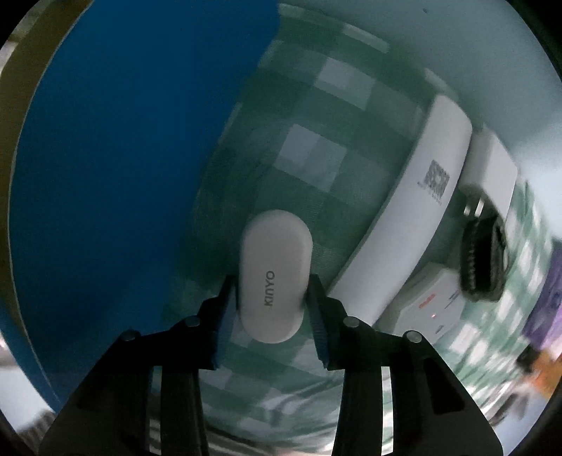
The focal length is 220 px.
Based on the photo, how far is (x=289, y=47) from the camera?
0.121 m

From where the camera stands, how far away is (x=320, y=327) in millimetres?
75

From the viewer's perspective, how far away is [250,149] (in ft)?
0.434

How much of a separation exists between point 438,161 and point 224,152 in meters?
0.149

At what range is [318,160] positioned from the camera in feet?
0.433

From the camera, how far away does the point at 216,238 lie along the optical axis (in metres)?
0.141

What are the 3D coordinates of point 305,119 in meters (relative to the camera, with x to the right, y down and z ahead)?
(0.019, -0.074, 0.129)

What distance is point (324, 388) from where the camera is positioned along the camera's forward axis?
0.155 m

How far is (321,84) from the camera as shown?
0.410ft

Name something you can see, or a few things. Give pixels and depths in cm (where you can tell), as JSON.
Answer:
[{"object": "green checked cloth", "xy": [309, 158], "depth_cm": 13.2}, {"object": "cardboard box", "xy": [123, 158]}]

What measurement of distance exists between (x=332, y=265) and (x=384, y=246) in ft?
0.125

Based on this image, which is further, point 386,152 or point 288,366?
point 288,366

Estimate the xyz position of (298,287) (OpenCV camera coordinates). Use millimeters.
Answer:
(11, 29, 103)

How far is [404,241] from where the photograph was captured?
12.0 cm

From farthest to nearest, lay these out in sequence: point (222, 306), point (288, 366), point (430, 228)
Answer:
point (288, 366) > point (430, 228) > point (222, 306)

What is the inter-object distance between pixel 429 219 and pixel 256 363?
0.175 meters

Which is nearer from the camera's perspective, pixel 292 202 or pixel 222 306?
pixel 222 306

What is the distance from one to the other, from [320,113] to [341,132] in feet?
0.065
